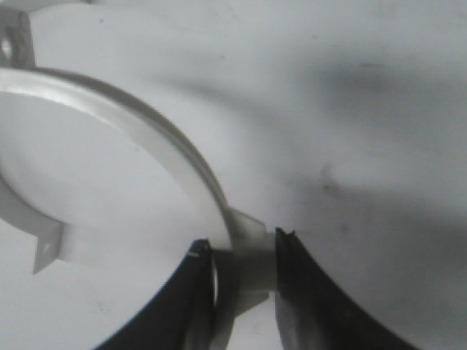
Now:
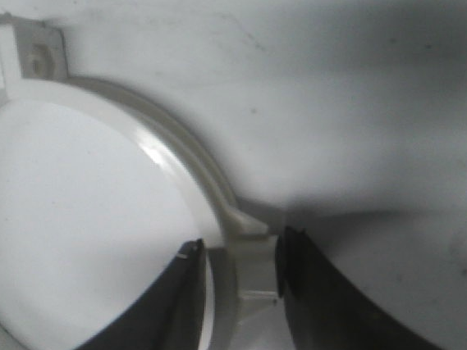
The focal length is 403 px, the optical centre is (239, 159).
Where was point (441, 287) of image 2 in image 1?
[311, 195]
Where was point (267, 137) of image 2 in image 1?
[226, 77]
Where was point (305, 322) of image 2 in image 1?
on the gripper
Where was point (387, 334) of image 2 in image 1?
on the gripper
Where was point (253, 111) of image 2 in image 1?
[221, 57]
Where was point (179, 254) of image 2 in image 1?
on the gripper
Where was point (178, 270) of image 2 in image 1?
on the gripper
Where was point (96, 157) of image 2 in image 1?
[103, 64]
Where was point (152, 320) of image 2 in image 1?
on the gripper
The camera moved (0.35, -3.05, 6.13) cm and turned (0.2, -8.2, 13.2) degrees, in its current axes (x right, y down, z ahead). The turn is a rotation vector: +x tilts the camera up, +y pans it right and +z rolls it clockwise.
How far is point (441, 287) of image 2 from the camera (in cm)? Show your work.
Match in image 1: (311, 195)
Lens distortion: small
Without the rotation = (311, 195) rotated by (-0.2, 8.2, -13.2) degrees = (379, 173)
Parallax in y = 173 - 287 = -114 px
Pixels from centre = 173 - 159 = 14 px
Depth = (focal length · move down - pixels from centre · move ahead) / parallax = (403 · (-3.05) - 14 · 6.13) / (-114) = (-1229.15 - 85.82) / (-114) = -1314.97 / (-114) = 11.5 cm
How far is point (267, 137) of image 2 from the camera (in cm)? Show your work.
Match in image 1: (226, 77)
Lens distortion: small
Without the rotation = (226, 77) rotated by (-0.2, 8.2, -13.2) degrees = (265, 77)
Parallax in y = 77 - 137 = -60 px
Pixels from centre = 77 - 159 = -82 px
Depth = (focal length · move down - pixels from centre · move ahead) / parallax = (403 · (-3.05) - (-82) · 6.13) / (-60) = (-1229.15 - (-502.66)) / (-60) = -726.49 / (-60) = 12.1 cm
